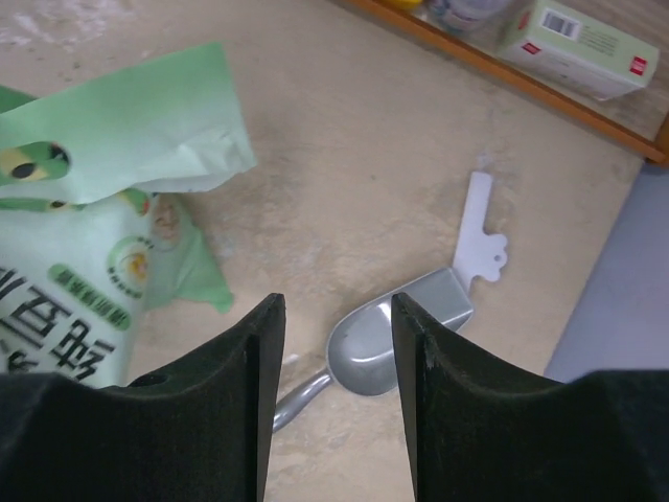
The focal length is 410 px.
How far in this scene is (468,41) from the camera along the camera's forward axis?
0.36 m

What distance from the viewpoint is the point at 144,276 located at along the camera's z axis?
0.26 metres

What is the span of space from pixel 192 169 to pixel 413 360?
0.696 ft

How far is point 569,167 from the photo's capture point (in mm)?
396

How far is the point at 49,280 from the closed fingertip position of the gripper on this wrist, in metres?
0.18

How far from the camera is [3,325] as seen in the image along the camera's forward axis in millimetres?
220

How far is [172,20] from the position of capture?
0.34 m

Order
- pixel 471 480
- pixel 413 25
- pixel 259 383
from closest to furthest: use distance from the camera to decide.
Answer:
pixel 471 480 < pixel 259 383 < pixel 413 25

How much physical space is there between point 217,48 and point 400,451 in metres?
0.39

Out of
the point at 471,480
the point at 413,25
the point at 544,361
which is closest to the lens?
the point at 471,480

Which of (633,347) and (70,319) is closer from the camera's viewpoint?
(70,319)

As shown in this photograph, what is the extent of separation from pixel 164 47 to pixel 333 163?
17.1 cm

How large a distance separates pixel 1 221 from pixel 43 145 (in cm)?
5.3

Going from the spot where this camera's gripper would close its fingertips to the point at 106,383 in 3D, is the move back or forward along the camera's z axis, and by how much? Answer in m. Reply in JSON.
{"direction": "forward", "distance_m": 0.077}

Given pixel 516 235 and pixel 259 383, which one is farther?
pixel 516 235

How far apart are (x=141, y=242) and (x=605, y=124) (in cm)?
40.8

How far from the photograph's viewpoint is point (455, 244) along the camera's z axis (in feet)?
1.29

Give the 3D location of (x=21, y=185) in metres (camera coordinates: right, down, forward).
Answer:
(-0.179, -0.040, 0.227)

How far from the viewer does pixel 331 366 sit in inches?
14.59

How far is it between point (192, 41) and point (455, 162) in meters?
0.25

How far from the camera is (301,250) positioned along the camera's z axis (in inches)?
14.80

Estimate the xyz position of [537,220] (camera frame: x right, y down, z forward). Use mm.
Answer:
(192, -35, 399)

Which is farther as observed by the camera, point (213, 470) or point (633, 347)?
point (633, 347)

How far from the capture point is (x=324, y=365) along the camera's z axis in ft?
1.29

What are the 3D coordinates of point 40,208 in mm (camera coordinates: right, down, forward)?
(-177, -28, 237)

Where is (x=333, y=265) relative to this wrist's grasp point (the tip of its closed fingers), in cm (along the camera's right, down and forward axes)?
(-0.6, -0.8, 23.1)

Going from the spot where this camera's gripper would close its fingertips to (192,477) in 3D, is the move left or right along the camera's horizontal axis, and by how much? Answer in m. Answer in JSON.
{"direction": "left", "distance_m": 0.022}
